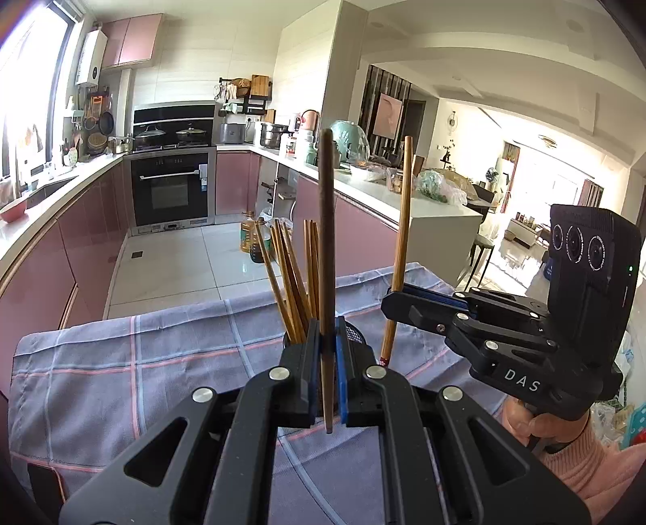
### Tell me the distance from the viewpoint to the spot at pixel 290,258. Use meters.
Roughly 0.26 meters from the viewpoint.

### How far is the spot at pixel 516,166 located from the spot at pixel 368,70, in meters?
Somewhere around 4.08 meters.

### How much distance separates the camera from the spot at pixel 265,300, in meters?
I'd estimate 0.40 meters.

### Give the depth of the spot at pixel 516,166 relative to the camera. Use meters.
It's about 4.16 meters away.

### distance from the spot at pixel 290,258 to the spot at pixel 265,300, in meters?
About 0.17 meters.

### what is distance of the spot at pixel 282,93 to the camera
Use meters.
About 2.07 meters from the camera.

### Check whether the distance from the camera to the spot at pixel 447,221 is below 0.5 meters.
No

